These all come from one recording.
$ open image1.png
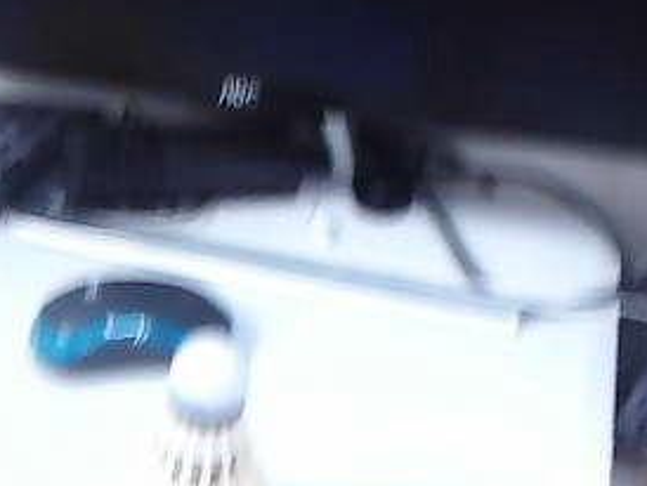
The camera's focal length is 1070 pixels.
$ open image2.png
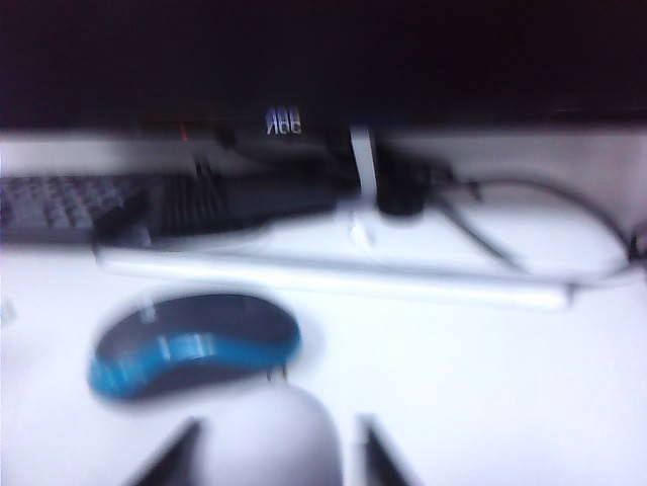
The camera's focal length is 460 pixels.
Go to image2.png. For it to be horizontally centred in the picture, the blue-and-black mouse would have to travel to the right.
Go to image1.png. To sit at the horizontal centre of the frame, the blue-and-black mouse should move right.
